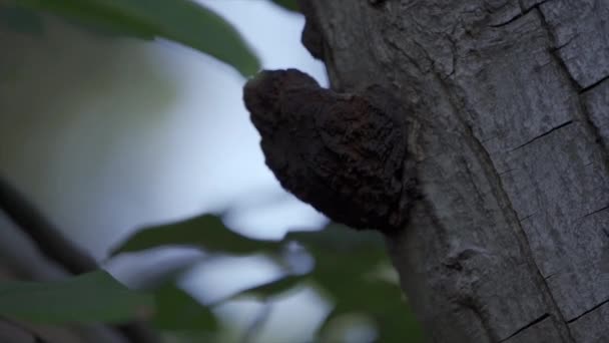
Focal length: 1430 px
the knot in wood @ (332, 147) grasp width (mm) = 52
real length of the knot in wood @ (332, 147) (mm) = 79
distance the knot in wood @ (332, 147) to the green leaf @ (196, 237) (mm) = 139
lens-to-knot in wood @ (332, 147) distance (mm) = 546
